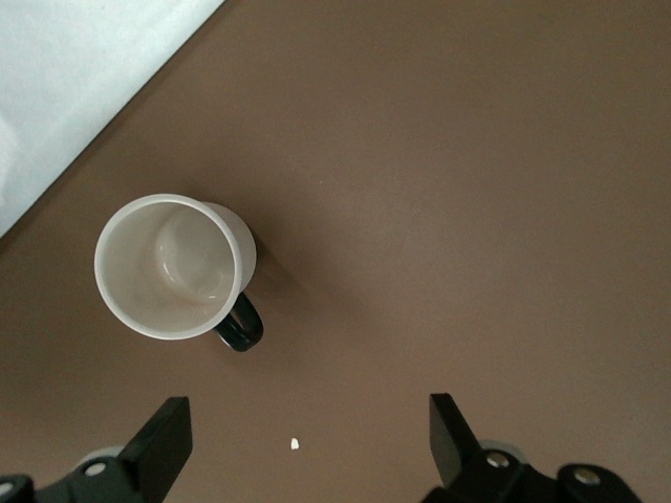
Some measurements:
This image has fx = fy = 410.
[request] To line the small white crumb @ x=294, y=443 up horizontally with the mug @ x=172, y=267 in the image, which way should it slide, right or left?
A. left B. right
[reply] A
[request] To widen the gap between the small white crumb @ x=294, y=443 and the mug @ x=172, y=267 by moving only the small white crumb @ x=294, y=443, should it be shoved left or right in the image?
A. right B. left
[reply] A
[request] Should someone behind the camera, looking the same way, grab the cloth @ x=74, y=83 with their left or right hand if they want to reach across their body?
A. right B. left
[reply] A
